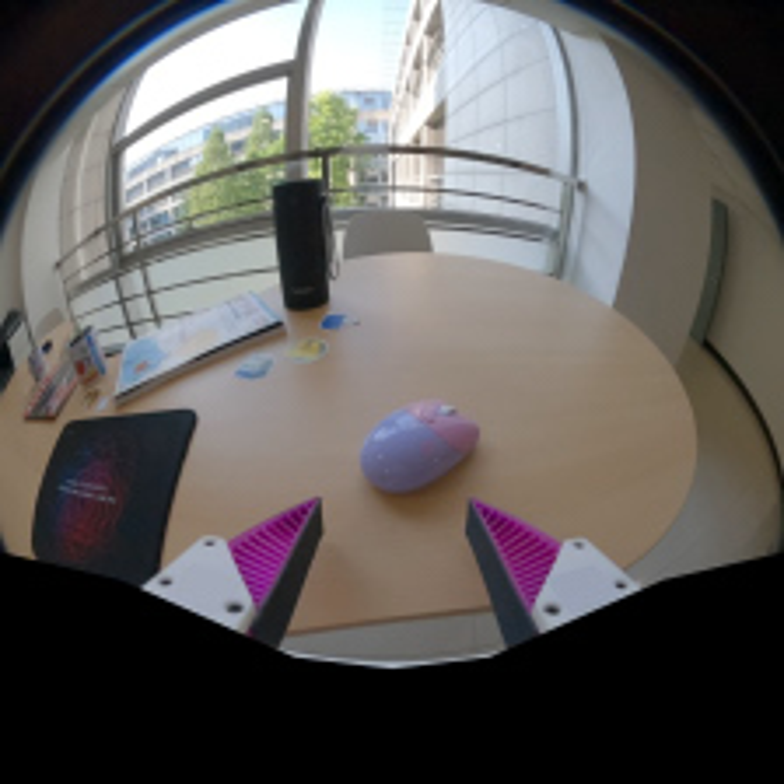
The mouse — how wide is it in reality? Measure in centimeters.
5.7cm
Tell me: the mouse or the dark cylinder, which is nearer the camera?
The mouse
